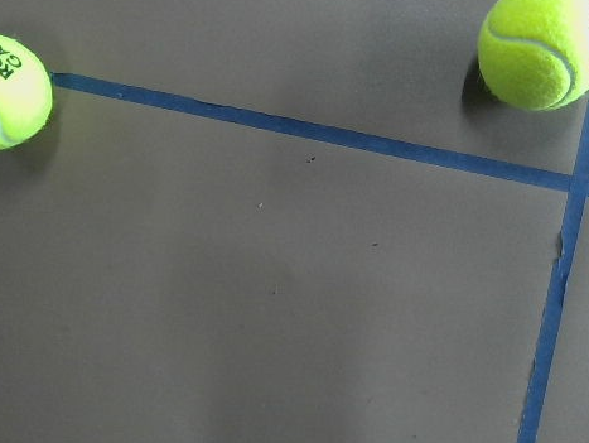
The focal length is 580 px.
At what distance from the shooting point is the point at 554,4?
279 mm

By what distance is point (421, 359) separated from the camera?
34.5 cm

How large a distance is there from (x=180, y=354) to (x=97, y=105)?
0.17 m

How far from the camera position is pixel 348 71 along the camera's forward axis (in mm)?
355

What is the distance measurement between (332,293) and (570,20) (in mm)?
197

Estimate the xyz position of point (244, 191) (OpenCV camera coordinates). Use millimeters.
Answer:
(-31, -19, 363)

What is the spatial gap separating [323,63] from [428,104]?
69 mm

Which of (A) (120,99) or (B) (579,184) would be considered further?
(A) (120,99)

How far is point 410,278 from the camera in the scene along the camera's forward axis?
34.7cm

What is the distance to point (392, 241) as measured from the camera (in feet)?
1.15

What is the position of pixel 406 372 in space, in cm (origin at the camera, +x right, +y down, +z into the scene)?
(6.7, 9.0, 34.6)

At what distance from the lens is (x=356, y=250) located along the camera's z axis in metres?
0.35

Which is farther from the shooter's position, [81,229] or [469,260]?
[81,229]

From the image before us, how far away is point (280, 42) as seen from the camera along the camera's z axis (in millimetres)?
362

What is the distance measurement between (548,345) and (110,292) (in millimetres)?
267

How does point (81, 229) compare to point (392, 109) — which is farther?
point (81, 229)

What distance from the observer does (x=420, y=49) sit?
1.147ft

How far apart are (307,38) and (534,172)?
0.16 meters

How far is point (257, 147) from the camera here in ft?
1.19

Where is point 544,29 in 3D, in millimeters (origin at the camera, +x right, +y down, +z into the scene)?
(123, -95, 279)

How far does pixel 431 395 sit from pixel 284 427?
0.09 meters
